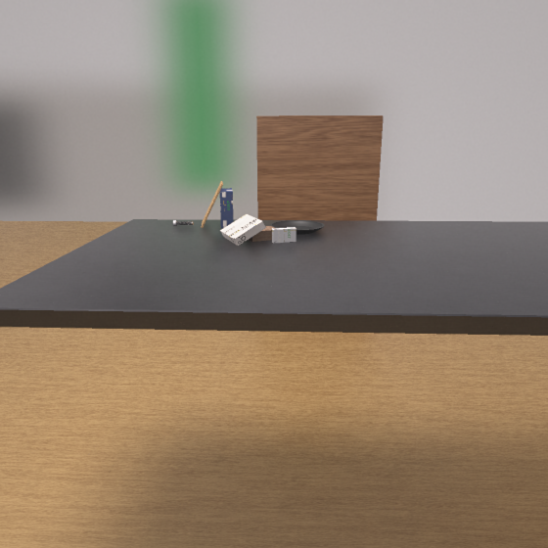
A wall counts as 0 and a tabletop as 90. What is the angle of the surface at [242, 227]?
About 63 degrees

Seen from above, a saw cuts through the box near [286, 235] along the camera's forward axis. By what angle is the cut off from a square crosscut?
About 18 degrees

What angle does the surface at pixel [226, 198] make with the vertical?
About 0 degrees

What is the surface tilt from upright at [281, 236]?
About 0 degrees

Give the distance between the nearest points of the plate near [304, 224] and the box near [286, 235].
About 0.049 meters

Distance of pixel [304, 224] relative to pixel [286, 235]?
About 0.195 meters

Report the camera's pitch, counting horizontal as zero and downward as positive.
About 17 degrees

